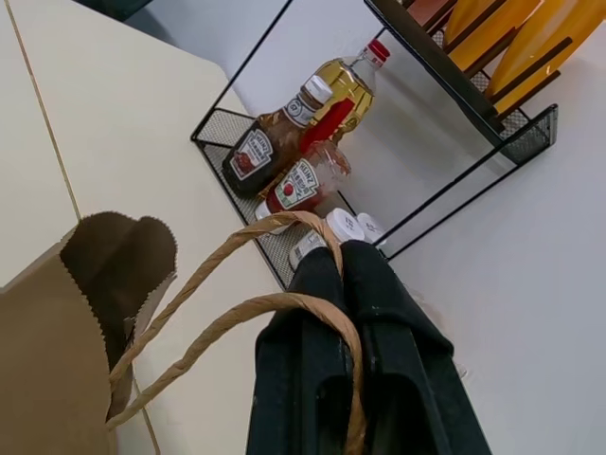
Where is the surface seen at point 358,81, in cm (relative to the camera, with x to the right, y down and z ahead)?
(7.9, -19.8, 50.2)

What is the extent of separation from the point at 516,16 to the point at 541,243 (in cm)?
27.5

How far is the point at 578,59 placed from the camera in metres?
0.47

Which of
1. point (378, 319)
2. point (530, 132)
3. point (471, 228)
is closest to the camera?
point (378, 319)

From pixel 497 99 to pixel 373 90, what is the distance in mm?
176

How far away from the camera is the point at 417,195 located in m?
0.57

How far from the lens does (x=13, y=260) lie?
281 millimetres

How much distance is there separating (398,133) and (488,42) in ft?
0.60

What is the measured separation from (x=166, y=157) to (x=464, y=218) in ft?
1.38

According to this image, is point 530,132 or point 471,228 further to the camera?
point 471,228

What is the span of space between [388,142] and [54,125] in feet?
1.47

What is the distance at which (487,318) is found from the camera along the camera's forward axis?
52.3 centimetres

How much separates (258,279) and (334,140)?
236 millimetres

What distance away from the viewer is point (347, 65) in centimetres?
50.5

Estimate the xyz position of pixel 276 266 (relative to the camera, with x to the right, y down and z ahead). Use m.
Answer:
(-0.030, 0.050, 0.493)

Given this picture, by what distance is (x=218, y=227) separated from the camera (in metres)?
0.47

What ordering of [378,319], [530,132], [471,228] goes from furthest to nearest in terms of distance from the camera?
[471,228] → [530,132] → [378,319]

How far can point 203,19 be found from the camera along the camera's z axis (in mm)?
843

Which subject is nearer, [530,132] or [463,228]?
[530,132]

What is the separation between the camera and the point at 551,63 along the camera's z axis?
39.7cm

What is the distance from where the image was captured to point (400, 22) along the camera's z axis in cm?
40.1

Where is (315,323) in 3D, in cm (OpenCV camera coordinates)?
(0.3, 1.6, 6.2)
